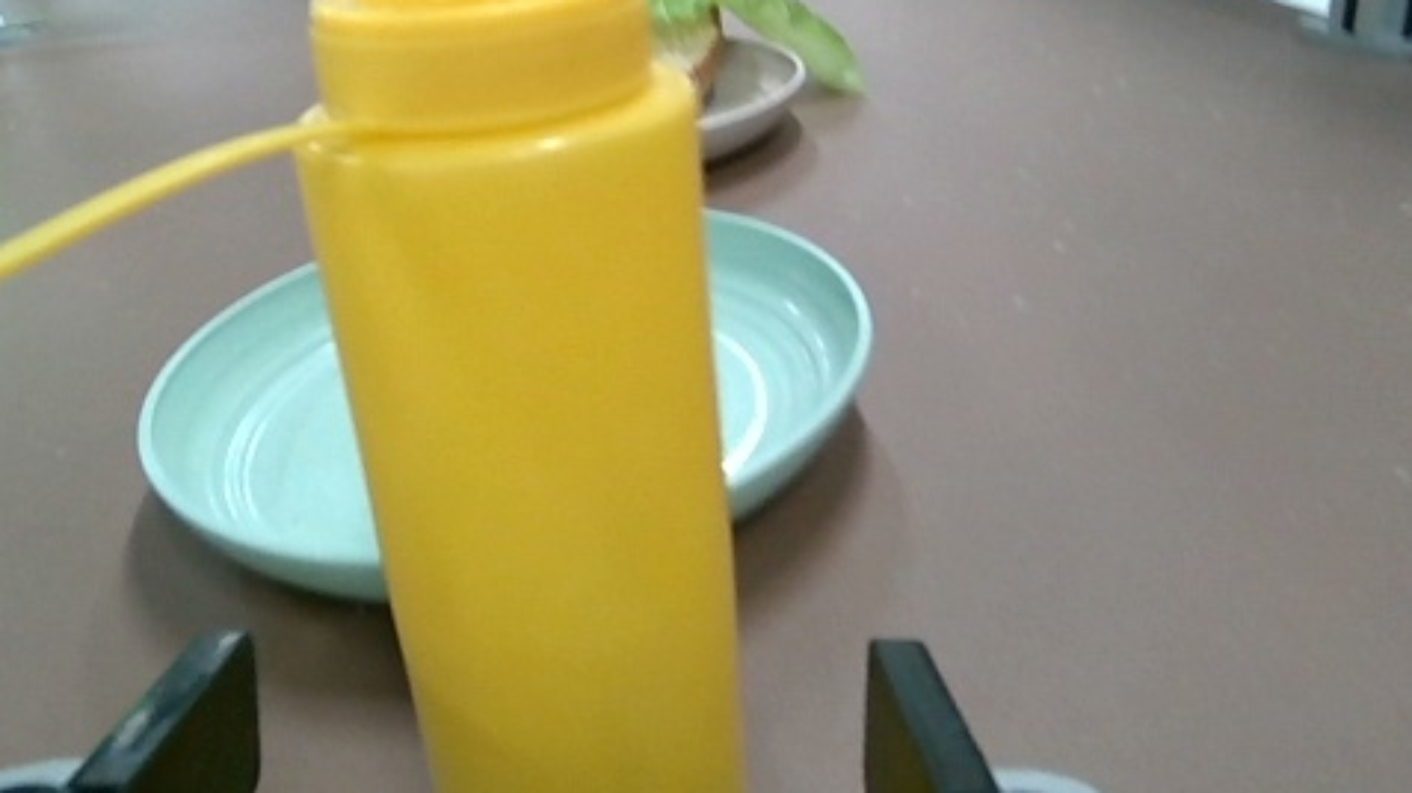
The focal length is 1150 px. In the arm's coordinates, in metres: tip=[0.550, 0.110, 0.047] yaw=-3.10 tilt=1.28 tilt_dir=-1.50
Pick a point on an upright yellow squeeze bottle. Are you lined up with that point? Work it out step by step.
Upright yellow squeeze bottle: at (522, 430)
Where the gripper would land, going straight down: (571, 670)
Error right in the image ~ 0.003 m
Error up in the image ~ -0.020 m, after correcting for the viewing angle (in raw pixels, the point is above the landing spot)
Image right, in the arm's axes = (cos(yaw), sin(yaw)) = (cos(-3.10), sin(-3.10)) = (-0.999, -0.042)
Image up, in the arm's axes = (-sin(yaw), cos(yaw)) = (0.042, -0.999)
Move = error right * image right + error up * image up = 0.003 * (-0.999, -0.042) + (-0.020) * (0.042, -0.999) = (-0.004, 0.020) m
Goal = tip + move = (0.550, 0.110) + (-0.004, 0.020) = (0.546, 0.130) m
Length of the move = sqrt((-0.004)**2 + 0.020**2) = 0.02040 m
Lined up (within 0.02 m)? 0.02040 >= 0.02, so no
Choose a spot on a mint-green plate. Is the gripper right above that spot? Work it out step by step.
Mint-green plate: at (788, 341)
Where the gripper would land, going straight down: (571, 670)
Error right in the image ~ 0.051 m
Error up in the image ~ 0.168 m
Image right, in the arm's axes = (cos(yaw), sin(yaw)) = (cos(-3.10), sin(-3.10)) = (-0.999, -0.042)
Image up, in the arm's axes = (-sin(yaw), cos(yaw)) = (0.042, -0.999)
Move = error right * image right + error up * image up = 0.051 * (-0.999, -0.042) + 0.168 * (0.042, -0.999) = (-0.044, -0.170) m
Goal = tip + move = (0.550, 0.110) + (-0.044, -0.170) = (0.506, -0.060) m
Length of the move = sqrt((-0.044)**2 + (-0.170)**2) = 0.176 m
Lined up (within 0.02 m)? 0.176 >= 0.02, so no
